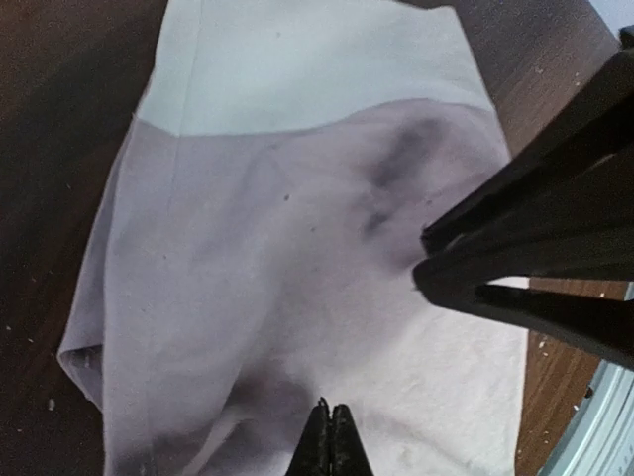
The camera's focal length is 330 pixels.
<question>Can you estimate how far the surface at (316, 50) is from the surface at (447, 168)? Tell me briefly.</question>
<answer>roughly 0.075 metres</answer>
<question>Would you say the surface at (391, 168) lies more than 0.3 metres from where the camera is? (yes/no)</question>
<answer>No</answer>
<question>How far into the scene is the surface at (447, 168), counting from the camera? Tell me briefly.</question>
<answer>About 0.131 metres.</answer>
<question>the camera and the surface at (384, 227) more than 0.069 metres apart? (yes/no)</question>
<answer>Yes</answer>
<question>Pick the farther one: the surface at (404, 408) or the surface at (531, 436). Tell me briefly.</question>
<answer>The surface at (531, 436), I'd say.</answer>
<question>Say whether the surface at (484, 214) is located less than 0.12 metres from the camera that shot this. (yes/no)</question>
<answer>Yes</answer>
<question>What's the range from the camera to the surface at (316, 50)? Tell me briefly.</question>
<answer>Looks like 0.126 metres.</answer>
